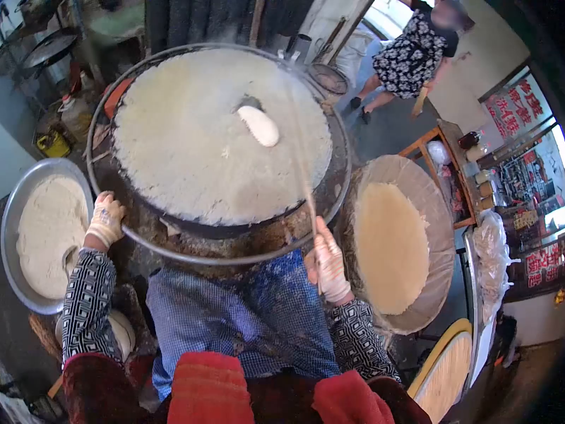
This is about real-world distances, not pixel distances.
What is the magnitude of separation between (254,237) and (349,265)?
1.504ft

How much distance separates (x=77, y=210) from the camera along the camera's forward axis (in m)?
0.511

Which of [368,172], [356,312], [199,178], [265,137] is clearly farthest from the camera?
[368,172]

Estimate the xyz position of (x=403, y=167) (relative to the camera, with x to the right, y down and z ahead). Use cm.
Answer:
(57.5, -20.3, 89.2)

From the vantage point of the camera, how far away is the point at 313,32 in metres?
1.003

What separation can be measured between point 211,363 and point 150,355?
61.7cm

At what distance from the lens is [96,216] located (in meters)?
0.350

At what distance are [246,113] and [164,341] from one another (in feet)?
2.029

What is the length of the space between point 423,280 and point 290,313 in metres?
0.831

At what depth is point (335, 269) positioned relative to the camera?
40.1cm

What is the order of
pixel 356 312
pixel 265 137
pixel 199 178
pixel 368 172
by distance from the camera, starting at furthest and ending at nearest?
pixel 368 172, pixel 265 137, pixel 199 178, pixel 356 312

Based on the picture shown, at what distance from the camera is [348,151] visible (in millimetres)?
679

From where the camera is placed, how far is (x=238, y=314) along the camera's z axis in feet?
1.694

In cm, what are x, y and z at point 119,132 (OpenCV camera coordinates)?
(-40.5, -20.4, 40.4)

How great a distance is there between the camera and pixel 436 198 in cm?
97.3

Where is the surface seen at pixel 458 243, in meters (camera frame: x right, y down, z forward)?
(1.017, 0.176, 0.925)

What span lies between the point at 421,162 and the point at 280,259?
1.414m

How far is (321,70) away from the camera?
105.2 cm

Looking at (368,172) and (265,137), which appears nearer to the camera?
(265,137)

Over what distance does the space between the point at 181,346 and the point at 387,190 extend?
99.2cm

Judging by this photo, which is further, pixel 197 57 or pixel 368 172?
pixel 368 172

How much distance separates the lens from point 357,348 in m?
0.350
